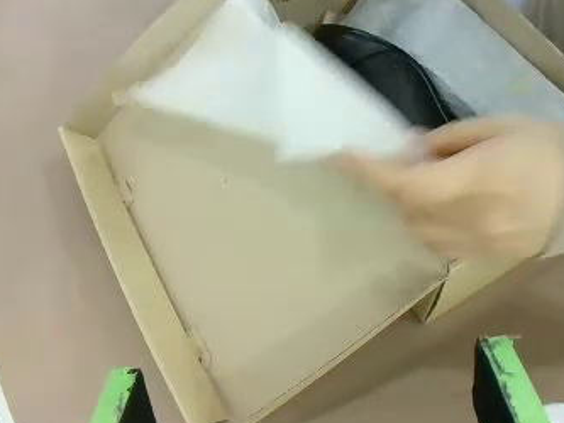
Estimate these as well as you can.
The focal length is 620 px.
Measured from the camera, the spot at (212, 308) is 51.0 cm away.
Along the camera's viewing axis, the spot at (31, 368) is 52.8 cm out.
Looking at the spot at (63, 76) and the spot at (358, 406), what sits nearer the lens is the spot at (358, 406).
The estimated depth of the spot at (168, 396) from the camera is 49.5 cm.
The camera depth at the spot at (305, 2) is 53.3 cm.
The spot at (456, 102) is at a depth of 48.9 cm.
